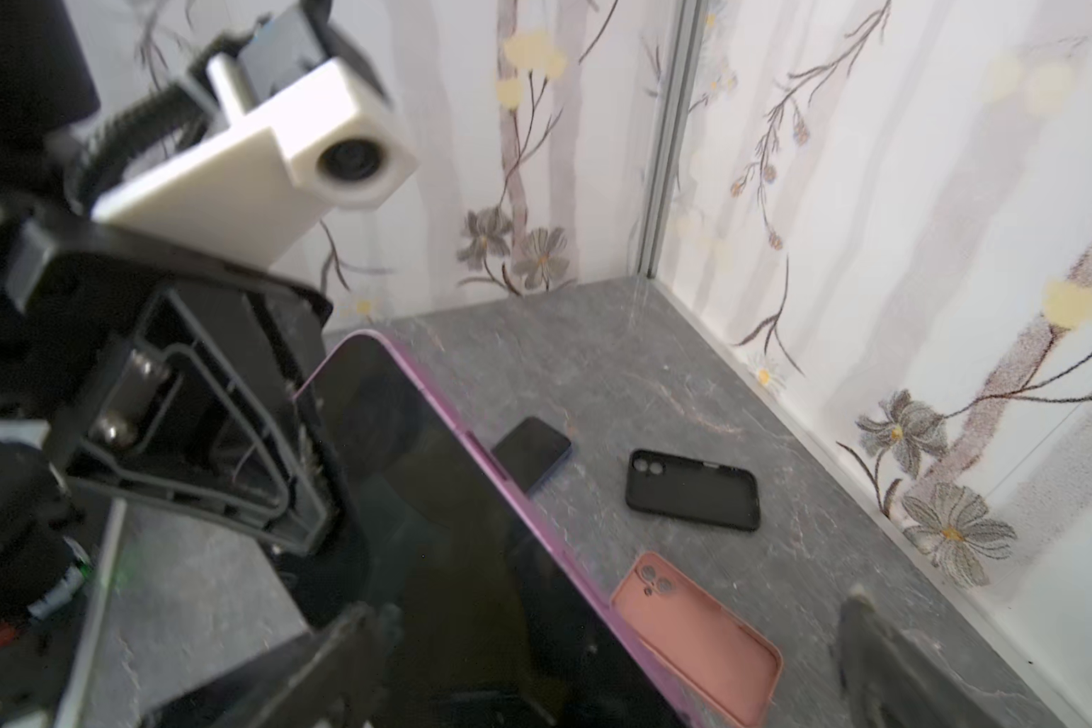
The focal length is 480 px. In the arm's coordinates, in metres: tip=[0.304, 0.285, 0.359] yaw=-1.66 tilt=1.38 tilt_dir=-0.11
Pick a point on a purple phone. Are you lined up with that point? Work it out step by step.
Purple phone: at (532, 705)
Going straight down, the gripper lands at: (583, 715)
Gap right in the picture ≈ -0.013 m
Gap up in the picture ≈ 0.004 m
Picture right, in the arm's axes = (cos(yaw), sin(yaw)) = (cos(-1.66), sin(-1.66)) = (-0.089, -0.996)
Picture up, in the arm's axes = (-sin(yaw), cos(yaw)) = (0.996, -0.089)
Move = gap right · picture right + gap up · picture up = -0.013 · (-0.089, -0.996) + 0.004 · (0.996, -0.089) = (0.005, 0.013) m
Goal = tip + move = (0.304, 0.285) + (0.005, 0.013) = (0.309, 0.298) m
Distance to move = √(0.005² + 0.013²) = 0.014 m
Lined up (within 0.02 m)? 0.014 < 0.02, so yes
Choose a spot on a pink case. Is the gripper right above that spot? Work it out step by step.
Pink case: at (541, 528)
Going straight down, the gripper lands at: (583, 715)
Gap right in the picture ≈ -0.014 m
Gap up in the picture ≈ 0.032 m
Picture right, in the arm's axes = (cos(yaw), sin(yaw)) = (cos(-1.66), sin(-1.66)) = (-0.089, -0.996)
Picture up, in the arm's axes = (-sin(yaw), cos(yaw)) = (0.996, -0.089)
Move = gap right · picture right + gap up · picture up = -0.014 · (-0.089, -0.996) + 0.032 · (0.996, -0.089) = (0.033, 0.011) m
Goal = tip + move = (0.304, 0.285) + (0.033, 0.011) = (0.337, 0.296) m
Distance to move = √(0.033² + 0.011²) = 0.035 m
Lined up (within 0.02 m)? 0.035 ≥ 0.02, so no
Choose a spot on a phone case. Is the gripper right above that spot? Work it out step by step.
Phone case: at (730, 664)
Going straight down, the gripper lands at: (583, 715)
Gap right in the picture ≈ 0.147 m
Gap up in the picture ≈ 0.133 m
Picture right, in the arm's axes = (cos(yaw), sin(yaw)) = (cos(-1.66), sin(-1.66)) = (-0.089, -0.996)
Picture up, in the arm's axes = (-sin(yaw), cos(yaw)) = (0.996, -0.089)
Move = gap right · picture right + gap up · picture up = 0.147 · (-0.089, -0.996) + 0.133 · (0.996, -0.089) = (0.119, -0.158) m
Goal = tip + move = (0.304, 0.285) + (0.119, -0.158) = (0.423, 0.127) m
Distance to move = √(0.119² + (-0.158)²) = 0.198 m
Lined up (within 0.02 m)? 0.198 ≥ 0.02, so no
